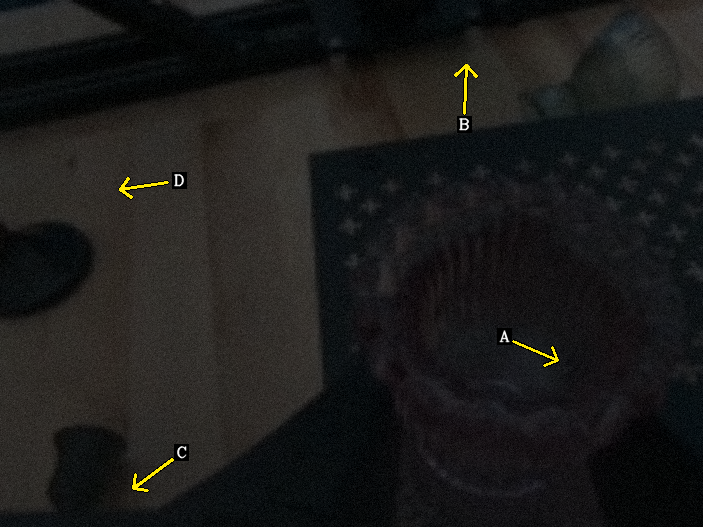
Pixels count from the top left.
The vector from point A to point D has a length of 42 centimetres.
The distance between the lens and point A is 10 centimetres.
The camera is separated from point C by 33 centimetres.
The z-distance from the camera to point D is 47 centimetres.
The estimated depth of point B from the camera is 50 centimetres.
